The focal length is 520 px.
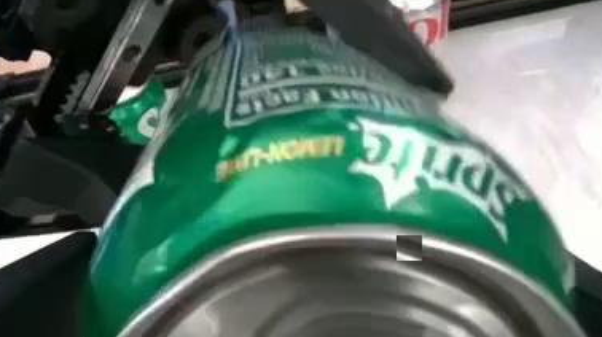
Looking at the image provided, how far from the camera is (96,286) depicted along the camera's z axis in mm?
58

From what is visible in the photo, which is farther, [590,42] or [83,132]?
[590,42]

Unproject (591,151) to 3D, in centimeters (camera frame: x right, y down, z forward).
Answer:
(23.4, -1.3, 45.9)

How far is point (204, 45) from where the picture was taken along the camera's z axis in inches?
6.66

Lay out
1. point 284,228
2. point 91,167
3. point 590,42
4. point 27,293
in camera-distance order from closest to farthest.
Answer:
point 284,228 → point 27,293 → point 91,167 → point 590,42

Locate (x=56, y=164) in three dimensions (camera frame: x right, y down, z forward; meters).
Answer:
(-0.070, -0.001, 0.138)

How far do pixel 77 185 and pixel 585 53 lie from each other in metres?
0.536

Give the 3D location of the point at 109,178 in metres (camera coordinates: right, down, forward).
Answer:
(-0.056, 0.003, 0.142)

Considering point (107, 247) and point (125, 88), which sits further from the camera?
point (125, 88)

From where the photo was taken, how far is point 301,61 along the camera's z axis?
0.256 feet

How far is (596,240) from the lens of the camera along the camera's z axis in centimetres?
40.3

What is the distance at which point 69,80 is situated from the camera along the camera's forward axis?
5.86 inches

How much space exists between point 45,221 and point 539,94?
47.0cm

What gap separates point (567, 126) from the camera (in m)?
0.480

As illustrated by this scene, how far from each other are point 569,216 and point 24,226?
0.389 m

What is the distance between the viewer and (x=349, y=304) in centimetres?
4.9

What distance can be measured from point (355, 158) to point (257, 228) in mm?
12

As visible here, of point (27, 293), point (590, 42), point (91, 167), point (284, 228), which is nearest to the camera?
point (284, 228)

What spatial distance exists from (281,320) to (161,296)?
0.038ft

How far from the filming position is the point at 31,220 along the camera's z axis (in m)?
0.157

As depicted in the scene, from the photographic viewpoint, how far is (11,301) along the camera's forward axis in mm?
69

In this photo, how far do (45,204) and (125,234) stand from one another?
102 millimetres

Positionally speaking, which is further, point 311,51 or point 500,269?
point 311,51
